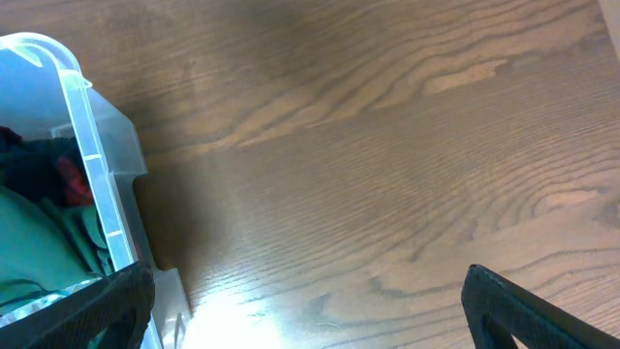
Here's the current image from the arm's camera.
> Need depth of the container at [52, 106] from the camera. (in centimeters) Round it. Format: JSON
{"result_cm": 26}
> Need depth of the green garment at [52, 242] from the camera. (in centimeters) Round it. Format: JSON
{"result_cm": 19}
> Q: lateral offset of the green garment at [52, 242] from the end effector's fingertips. (in centimeters) Round it. Format: JSON Use signs: + is right.
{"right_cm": -15}
> Could you work out how far sideways the hand must move to line up with the container at [52, 106] (centimeters)? Round it. Format: JSON Count right as positive.
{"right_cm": -22}
